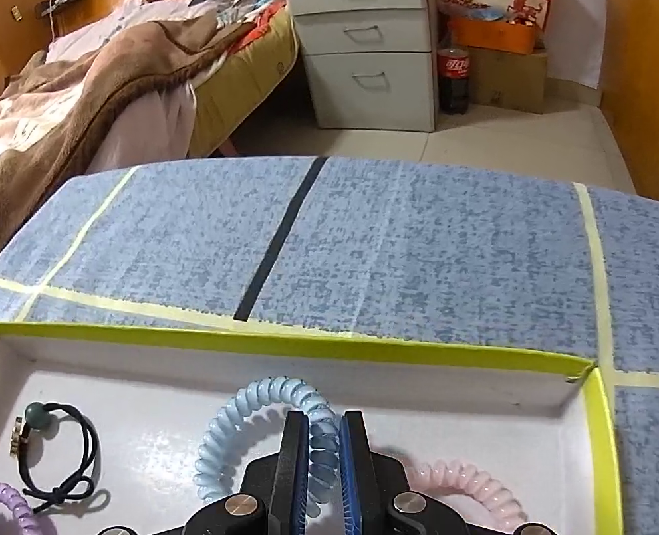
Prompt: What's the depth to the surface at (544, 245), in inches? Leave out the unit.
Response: 6.8

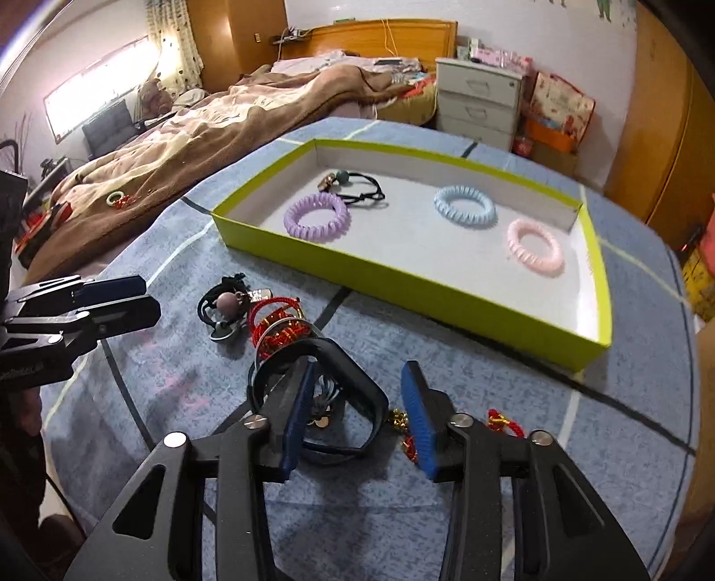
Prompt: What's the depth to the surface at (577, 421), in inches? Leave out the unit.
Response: 4.1

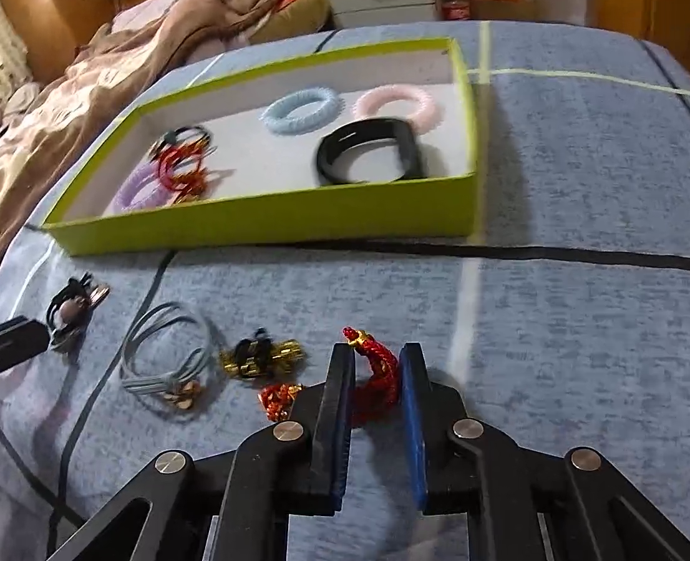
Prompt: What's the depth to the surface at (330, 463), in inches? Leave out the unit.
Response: 2.7

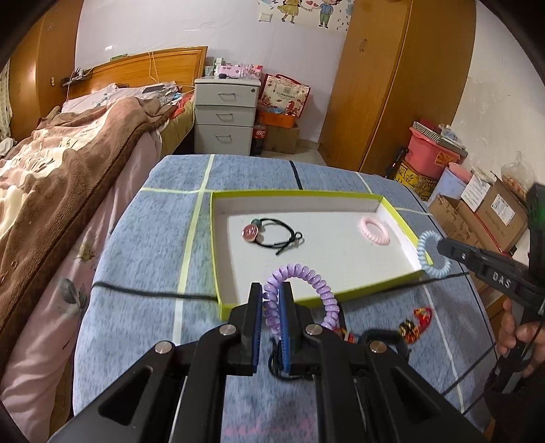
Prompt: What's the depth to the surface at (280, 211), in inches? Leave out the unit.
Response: 11.3

